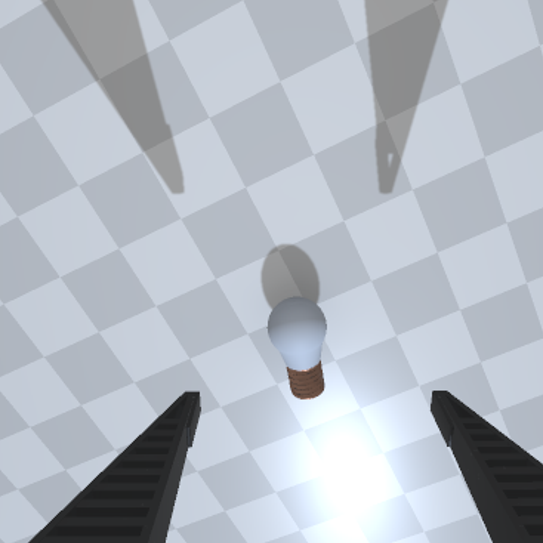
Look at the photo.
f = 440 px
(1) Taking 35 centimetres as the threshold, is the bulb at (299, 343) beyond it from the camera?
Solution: No
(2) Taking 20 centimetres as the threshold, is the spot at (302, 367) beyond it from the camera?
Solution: No
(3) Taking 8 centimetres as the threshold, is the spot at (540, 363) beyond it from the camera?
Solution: Yes
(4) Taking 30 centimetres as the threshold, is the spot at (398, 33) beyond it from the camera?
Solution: No
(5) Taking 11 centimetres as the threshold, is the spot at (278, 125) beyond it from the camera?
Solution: Yes
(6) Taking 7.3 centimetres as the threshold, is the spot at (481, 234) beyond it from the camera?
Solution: Yes
